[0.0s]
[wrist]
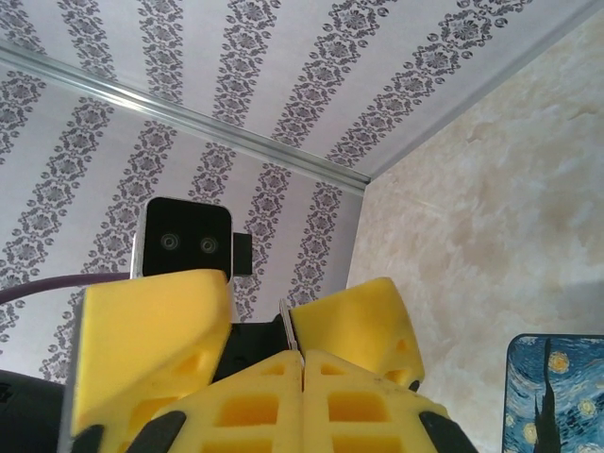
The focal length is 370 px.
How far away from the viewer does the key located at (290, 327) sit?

15.5 cm

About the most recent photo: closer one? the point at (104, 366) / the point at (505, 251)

the point at (104, 366)

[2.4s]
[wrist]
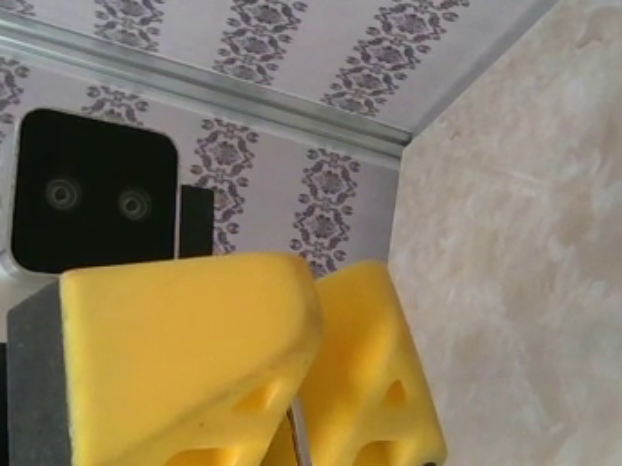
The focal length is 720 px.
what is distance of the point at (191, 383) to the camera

9.3 cm

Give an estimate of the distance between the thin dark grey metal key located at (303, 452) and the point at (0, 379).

7.0 cm

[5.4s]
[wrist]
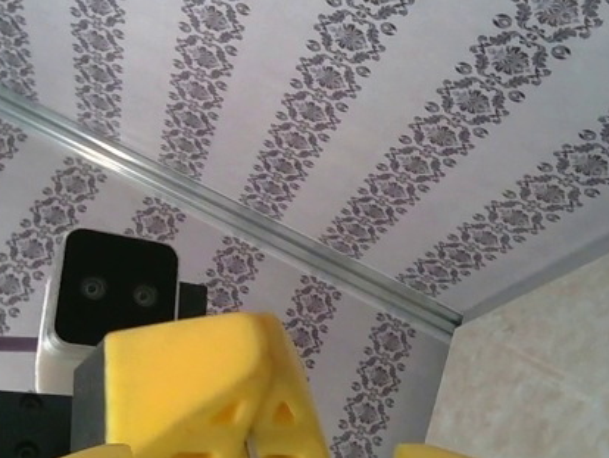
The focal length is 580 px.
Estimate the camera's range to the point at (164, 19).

63.4 cm

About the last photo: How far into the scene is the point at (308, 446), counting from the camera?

12.1 cm

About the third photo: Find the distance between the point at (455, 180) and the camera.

68.1 cm

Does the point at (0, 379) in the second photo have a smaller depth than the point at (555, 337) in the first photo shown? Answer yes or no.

yes

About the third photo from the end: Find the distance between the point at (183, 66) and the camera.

67.7 cm

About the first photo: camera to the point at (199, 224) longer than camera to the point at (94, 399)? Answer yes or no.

yes

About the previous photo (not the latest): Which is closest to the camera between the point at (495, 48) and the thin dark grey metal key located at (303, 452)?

the thin dark grey metal key located at (303, 452)

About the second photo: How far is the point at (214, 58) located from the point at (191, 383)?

76.8 cm

